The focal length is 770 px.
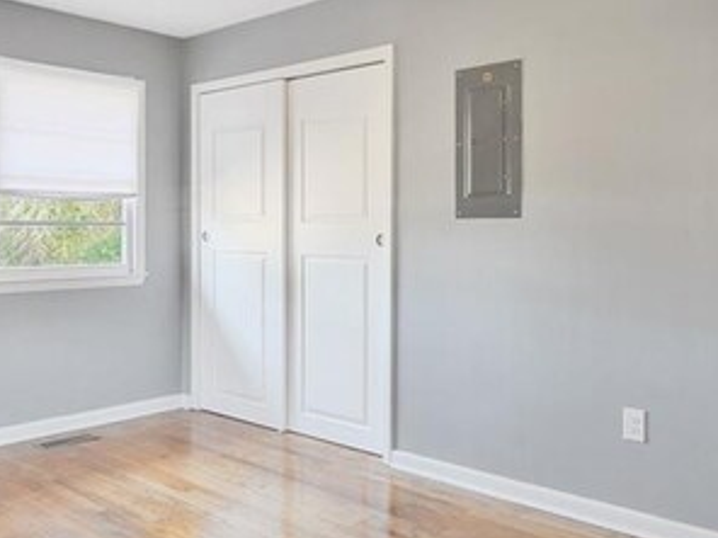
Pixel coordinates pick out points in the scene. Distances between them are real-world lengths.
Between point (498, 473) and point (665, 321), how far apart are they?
40.4 inches

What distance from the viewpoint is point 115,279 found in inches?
183

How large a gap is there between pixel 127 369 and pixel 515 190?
2677mm

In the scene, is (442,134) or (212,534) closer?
(212,534)

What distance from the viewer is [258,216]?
462 cm

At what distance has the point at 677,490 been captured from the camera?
3049mm

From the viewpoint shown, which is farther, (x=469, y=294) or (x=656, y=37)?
(x=469, y=294)

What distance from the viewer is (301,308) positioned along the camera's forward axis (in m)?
4.44

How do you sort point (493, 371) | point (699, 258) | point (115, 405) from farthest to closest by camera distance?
point (115, 405) > point (493, 371) > point (699, 258)

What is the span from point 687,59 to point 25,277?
342cm

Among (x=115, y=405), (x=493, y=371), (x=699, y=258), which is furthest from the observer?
(x=115, y=405)

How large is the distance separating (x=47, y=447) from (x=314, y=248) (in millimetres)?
1821

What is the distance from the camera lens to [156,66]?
4.86 metres

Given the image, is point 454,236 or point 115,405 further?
point 115,405

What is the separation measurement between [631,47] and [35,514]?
10.1ft

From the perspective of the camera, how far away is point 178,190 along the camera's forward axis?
198 inches

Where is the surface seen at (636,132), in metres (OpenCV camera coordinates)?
(1.08, -0.54, 3.13)

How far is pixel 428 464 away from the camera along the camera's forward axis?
12.5ft

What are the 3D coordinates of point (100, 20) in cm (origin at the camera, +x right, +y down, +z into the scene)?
(-156, -150, 452)

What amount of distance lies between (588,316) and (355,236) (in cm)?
137

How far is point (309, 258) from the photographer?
4392 millimetres

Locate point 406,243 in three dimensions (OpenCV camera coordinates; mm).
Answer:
(225, -128, 3884)

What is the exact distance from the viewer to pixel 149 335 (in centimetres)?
486
